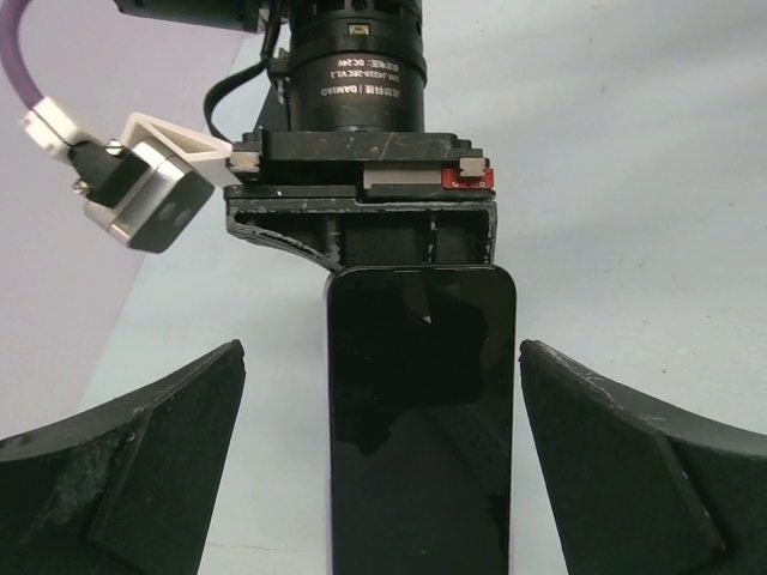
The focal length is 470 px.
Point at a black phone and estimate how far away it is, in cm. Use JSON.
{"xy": [422, 347], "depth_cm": 17.2}
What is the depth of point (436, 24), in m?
0.521
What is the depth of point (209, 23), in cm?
18.0
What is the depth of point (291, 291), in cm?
44.7
